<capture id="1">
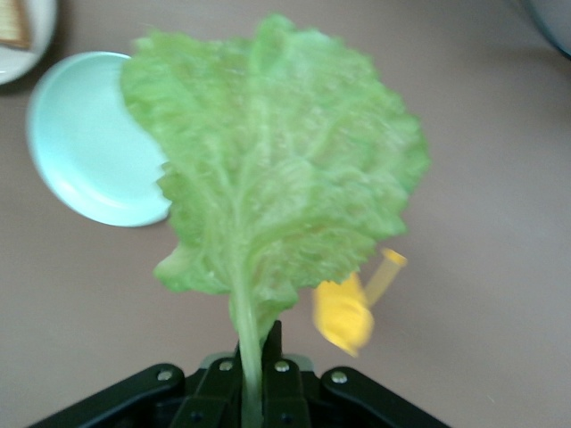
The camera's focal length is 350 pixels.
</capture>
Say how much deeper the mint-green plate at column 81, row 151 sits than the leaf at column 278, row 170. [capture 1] Around 23.4 centimeters
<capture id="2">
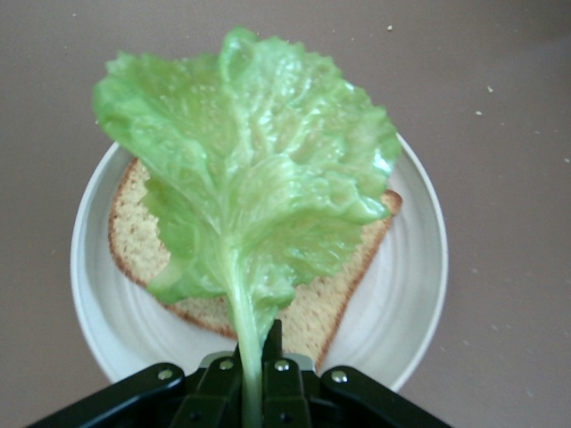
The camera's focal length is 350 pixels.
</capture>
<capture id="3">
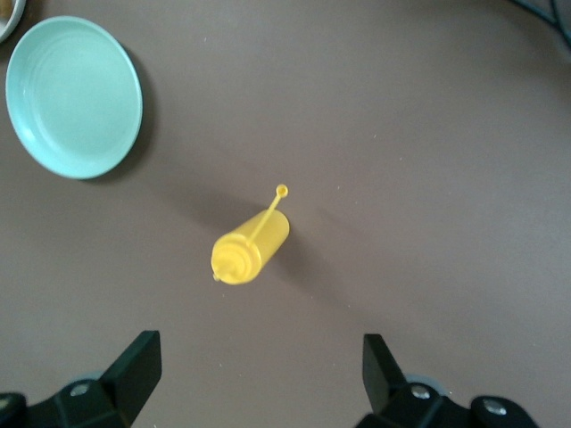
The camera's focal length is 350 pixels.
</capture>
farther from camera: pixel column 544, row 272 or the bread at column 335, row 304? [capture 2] Pixel column 544, row 272
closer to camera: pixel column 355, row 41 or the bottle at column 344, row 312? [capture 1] The bottle at column 344, row 312
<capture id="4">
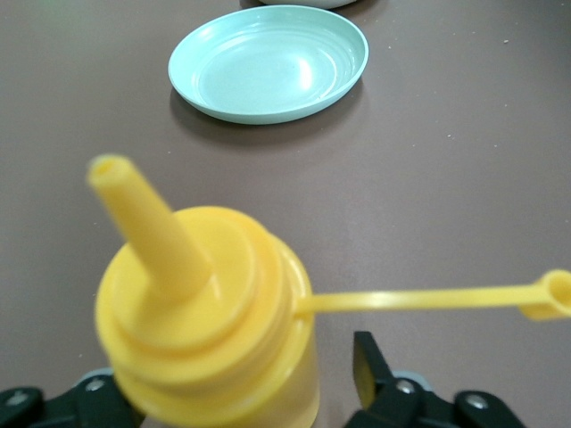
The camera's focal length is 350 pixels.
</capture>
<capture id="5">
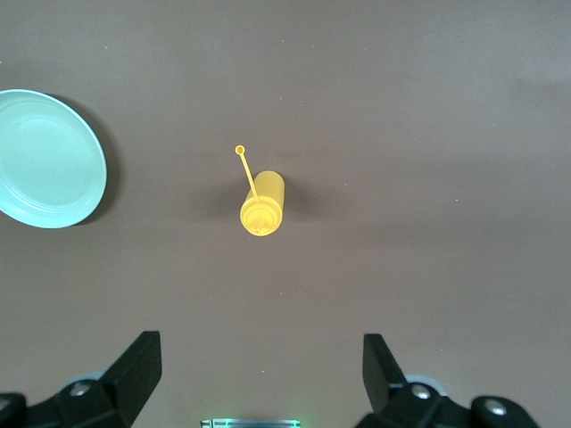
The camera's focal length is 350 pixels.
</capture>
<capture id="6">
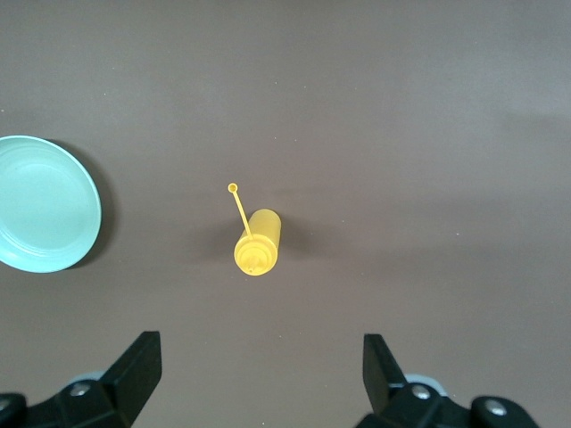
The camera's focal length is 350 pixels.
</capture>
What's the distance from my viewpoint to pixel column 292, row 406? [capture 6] Around 57.8 centimeters
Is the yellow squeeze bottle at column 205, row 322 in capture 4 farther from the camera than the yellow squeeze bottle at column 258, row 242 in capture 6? No
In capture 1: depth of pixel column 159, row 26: Around 39.1 centimeters
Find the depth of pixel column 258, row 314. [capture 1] Around 18.5 centimeters
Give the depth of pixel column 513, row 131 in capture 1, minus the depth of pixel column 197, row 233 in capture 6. -11.1 centimeters
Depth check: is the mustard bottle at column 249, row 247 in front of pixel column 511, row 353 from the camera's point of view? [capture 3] Yes
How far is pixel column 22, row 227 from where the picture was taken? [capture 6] Around 51.3 centimeters
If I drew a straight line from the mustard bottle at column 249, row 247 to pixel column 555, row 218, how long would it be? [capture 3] Around 34.0 centimeters
